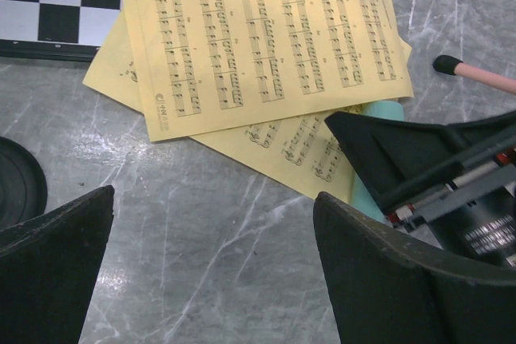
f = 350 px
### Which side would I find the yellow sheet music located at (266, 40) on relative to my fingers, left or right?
right

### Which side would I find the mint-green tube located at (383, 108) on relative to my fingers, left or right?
right

